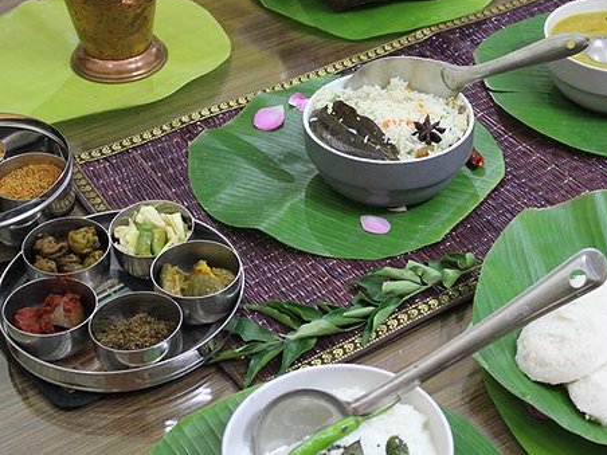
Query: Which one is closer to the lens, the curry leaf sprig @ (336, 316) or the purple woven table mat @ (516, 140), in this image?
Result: the curry leaf sprig
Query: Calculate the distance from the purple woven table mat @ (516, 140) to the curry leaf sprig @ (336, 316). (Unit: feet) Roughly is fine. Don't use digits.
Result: one foot
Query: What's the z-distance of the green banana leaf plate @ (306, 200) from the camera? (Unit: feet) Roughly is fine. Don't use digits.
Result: four feet
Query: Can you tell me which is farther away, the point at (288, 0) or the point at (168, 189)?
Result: the point at (288, 0)
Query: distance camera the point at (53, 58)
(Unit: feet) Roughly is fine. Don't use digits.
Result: five feet
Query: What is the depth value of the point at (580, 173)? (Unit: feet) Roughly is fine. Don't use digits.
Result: five feet
